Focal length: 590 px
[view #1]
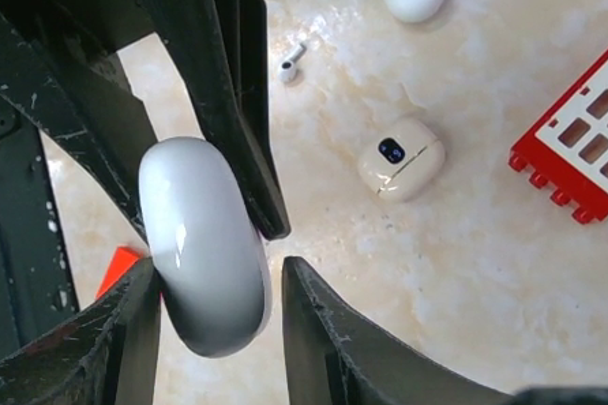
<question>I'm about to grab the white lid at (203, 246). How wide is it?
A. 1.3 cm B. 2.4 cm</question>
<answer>B</answer>
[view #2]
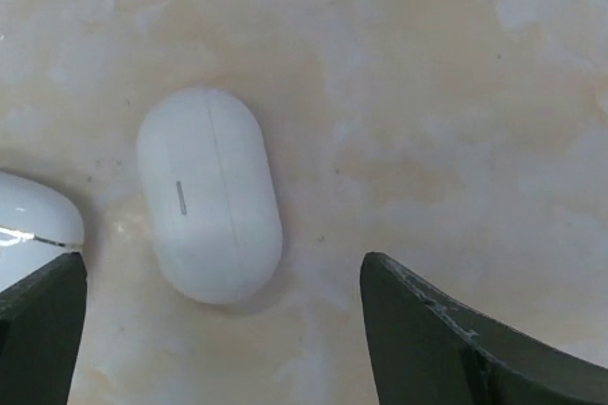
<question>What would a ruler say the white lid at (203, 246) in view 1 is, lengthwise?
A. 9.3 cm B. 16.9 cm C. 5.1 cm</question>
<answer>C</answer>
